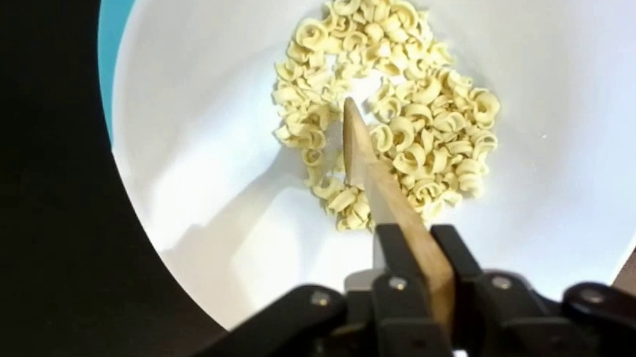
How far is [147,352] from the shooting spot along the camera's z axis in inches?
18.97

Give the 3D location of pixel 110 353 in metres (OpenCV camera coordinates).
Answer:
(-0.184, 0.156, 0.480)

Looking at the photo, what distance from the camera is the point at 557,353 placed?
93 millimetres

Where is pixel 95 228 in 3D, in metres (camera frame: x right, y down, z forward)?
(-0.184, 0.042, 0.452)

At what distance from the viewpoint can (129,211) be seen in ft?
1.48

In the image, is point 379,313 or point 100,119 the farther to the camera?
point 100,119

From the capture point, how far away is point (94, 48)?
41.8cm

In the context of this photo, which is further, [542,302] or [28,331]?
[28,331]

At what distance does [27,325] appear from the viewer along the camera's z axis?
1.545ft

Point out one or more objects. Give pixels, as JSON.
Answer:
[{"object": "spoon", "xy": [392, 198]}]

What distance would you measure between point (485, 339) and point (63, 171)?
1.318ft

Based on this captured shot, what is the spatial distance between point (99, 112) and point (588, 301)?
0.40 m

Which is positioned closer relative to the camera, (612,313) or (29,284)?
(612,313)

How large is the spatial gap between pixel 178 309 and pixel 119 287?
5.4 cm

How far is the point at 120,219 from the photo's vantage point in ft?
1.48

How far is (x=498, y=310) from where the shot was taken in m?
0.12

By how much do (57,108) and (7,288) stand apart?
0.538 ft

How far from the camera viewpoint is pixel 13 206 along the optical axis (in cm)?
44.6
